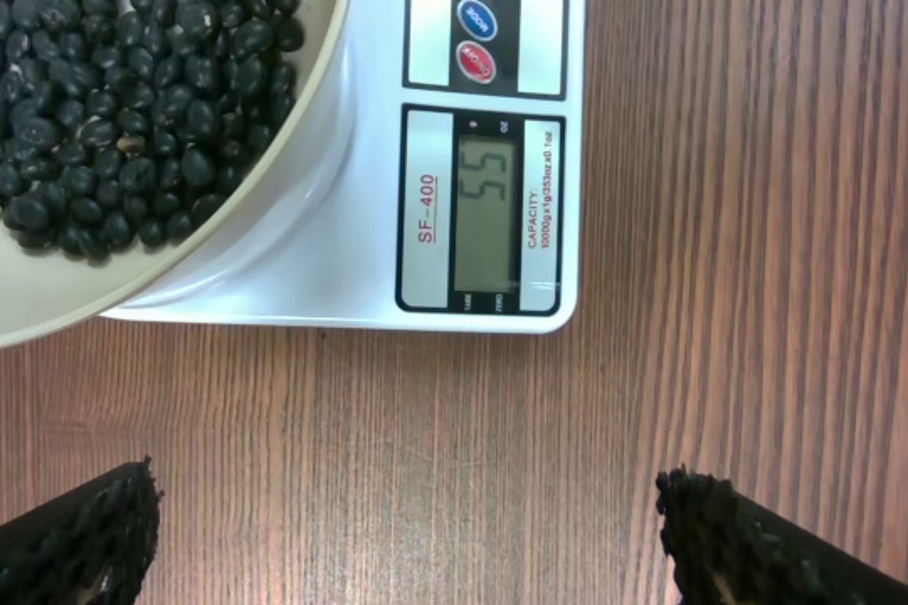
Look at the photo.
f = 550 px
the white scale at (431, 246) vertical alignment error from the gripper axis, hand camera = 11 millimetres up
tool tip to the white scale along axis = 98 millimetres
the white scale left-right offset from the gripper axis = 3 millimetres to the right
